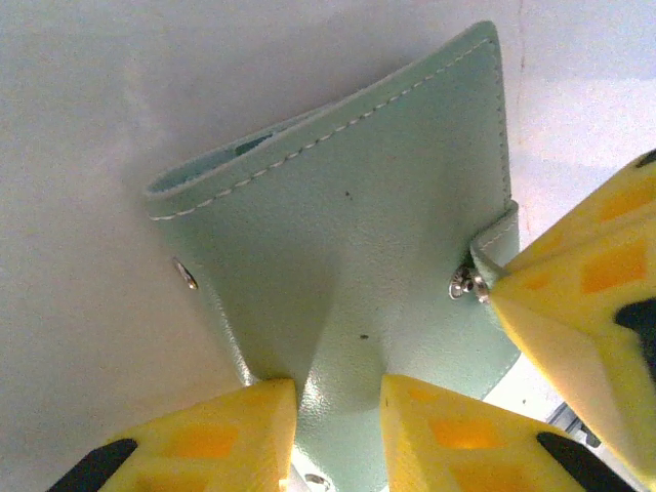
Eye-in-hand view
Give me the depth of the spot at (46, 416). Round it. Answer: 7 cm
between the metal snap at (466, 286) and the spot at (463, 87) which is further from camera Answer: The metal snap at (466, 286)
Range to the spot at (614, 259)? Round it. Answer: 7 cm
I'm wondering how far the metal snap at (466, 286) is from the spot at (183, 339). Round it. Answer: 7 cm
